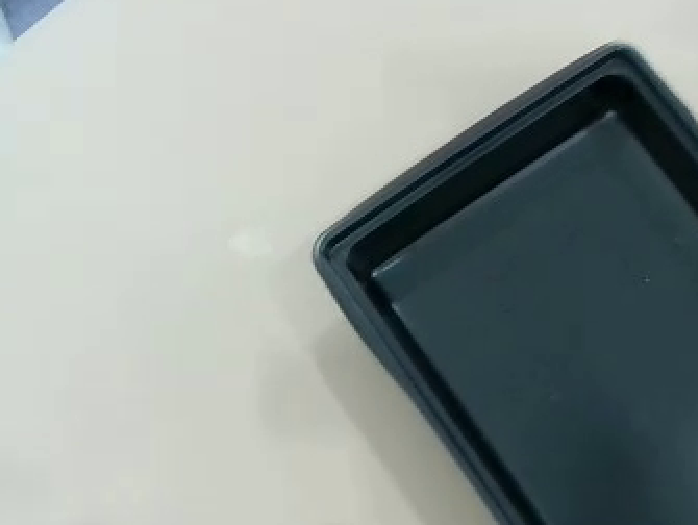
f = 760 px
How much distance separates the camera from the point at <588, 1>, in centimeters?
30 cm from the camera.
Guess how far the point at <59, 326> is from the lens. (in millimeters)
That's 312 mm.
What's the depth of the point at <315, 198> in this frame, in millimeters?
That's 300 mm.
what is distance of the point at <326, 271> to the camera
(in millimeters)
Roughly 255 mm.
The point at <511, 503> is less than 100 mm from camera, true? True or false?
false
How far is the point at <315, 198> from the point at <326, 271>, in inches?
roughly 2 in
